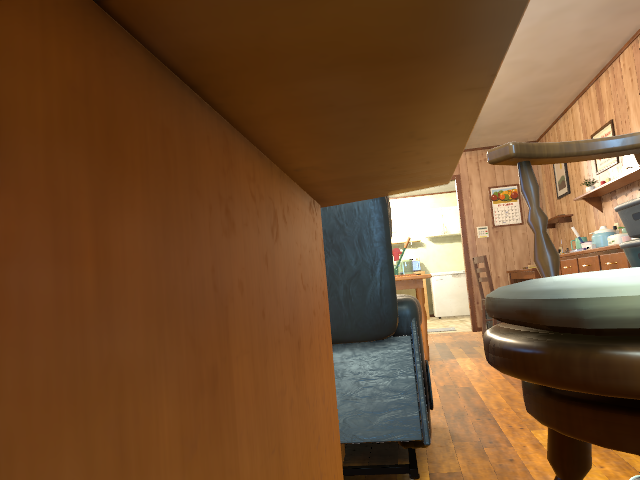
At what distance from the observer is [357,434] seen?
1800mm

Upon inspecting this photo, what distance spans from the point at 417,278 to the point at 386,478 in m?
2.732

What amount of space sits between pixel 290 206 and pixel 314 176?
0.192 feet

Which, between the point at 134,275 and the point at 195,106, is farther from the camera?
the point at 195,106

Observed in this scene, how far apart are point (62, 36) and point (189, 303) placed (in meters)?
0.164

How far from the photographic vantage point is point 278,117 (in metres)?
0.426

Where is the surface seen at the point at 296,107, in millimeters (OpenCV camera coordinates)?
(-19, -109, 407)

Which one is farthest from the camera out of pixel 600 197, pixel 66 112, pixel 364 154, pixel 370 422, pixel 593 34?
pixel 600 197

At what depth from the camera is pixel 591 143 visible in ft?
2.501

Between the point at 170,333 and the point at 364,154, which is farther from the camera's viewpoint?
the point at 364,154

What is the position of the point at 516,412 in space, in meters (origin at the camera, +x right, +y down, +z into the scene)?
(1.030, 0.904, 2.595)

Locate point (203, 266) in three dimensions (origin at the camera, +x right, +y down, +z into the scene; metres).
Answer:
(-0.080, 0.018, 0.339)

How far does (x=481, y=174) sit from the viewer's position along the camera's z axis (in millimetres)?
6662

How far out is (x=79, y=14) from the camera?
0.227 m

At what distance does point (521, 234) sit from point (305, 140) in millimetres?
6576

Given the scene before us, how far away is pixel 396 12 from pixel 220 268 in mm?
211

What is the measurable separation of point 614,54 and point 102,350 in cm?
488.0

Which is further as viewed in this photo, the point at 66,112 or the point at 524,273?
the point at 524,273

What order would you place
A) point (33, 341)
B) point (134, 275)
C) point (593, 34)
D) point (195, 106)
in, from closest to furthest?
point (33, 341) < point (134, 275) < point (195, 106) < point (593, 34)

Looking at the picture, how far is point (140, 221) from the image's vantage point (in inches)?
10.34

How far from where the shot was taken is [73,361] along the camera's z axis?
20.0 cm

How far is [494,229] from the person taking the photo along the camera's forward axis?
657.4cm

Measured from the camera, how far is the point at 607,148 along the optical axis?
29.84 inches
